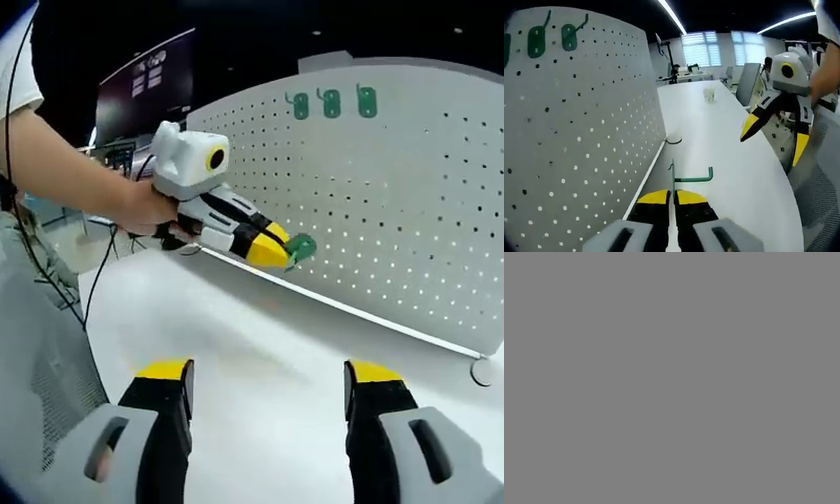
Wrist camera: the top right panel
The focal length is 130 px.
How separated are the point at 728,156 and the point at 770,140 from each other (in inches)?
68.31

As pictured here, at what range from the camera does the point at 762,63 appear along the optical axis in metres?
4.268

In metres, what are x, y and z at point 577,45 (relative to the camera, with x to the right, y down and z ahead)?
(-0.126, -0.111, 0.107)

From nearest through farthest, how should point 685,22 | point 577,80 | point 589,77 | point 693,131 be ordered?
point 577,80 → point 589,77 → point 693,131 → point 685,22

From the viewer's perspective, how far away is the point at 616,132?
0.201m

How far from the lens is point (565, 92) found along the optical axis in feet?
0.343

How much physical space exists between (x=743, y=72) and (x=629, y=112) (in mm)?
1239

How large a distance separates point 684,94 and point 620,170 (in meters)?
0.954

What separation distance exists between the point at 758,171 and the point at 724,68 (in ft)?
19.734

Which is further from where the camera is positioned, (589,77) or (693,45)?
(693,45)

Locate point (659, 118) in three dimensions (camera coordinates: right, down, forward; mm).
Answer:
(-39, -25, 397)

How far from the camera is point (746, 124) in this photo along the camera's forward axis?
0.178 meters

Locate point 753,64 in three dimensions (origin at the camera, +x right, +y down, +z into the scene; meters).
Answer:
(0.685, -0.523, 0.813)

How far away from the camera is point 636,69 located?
263 mm

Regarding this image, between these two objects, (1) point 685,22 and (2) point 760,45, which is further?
(2) point 760,45

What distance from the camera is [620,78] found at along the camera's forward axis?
0.687ft

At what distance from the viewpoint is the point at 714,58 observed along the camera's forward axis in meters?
5.027

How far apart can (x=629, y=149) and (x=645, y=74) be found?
0.657ft

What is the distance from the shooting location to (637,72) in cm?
27.0

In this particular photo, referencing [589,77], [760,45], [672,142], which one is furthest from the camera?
[760,45]

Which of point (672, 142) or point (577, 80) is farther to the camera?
point (672, 142)

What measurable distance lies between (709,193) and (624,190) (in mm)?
168

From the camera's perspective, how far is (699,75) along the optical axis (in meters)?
3.109
